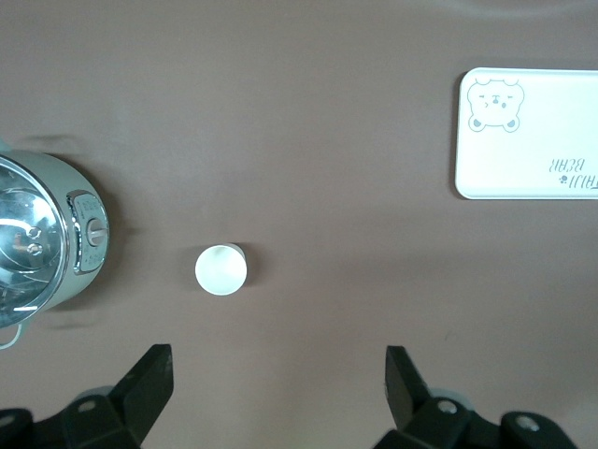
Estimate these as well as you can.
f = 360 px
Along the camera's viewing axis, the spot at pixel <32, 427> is 10 cm out.
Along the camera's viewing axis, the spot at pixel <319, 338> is 66 cm out.
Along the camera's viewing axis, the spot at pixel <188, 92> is 59 cm out.
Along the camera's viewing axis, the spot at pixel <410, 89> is 61 cm out.
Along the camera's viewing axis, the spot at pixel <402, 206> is 64 cm out.
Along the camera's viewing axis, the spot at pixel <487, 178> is 64 cm out.
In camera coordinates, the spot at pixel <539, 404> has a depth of 71 cm.
